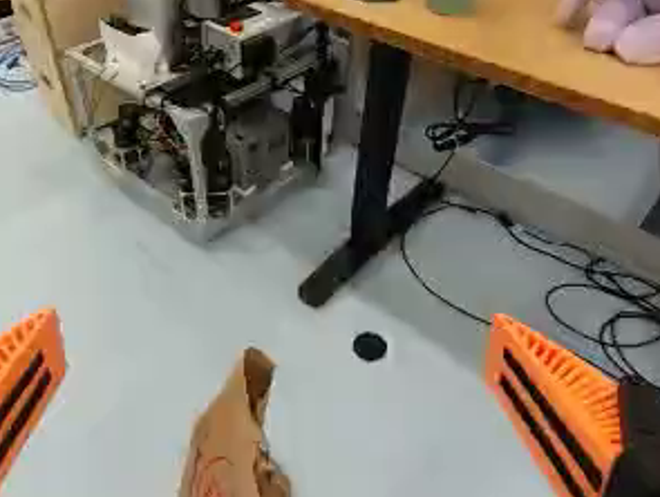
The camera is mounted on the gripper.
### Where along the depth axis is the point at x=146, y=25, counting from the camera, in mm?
The camera is separated from the point at x=146, y=25 by 1061mm.

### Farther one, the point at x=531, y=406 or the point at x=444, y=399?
Seen from the camera, of the point at x=531, y=406 and the point at x=444, y=399 the further one is the point at x=444, y=399.

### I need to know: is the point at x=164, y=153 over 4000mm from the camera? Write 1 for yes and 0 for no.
0

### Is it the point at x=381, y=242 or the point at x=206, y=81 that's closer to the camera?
Between the point at x=381, y=242 and the point at x=206, y=81, the one that comes first in depth is the point at x=206, y=81.

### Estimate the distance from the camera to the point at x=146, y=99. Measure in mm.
The camera sees the point at x=146, y=99 at a depth of 1100mm.

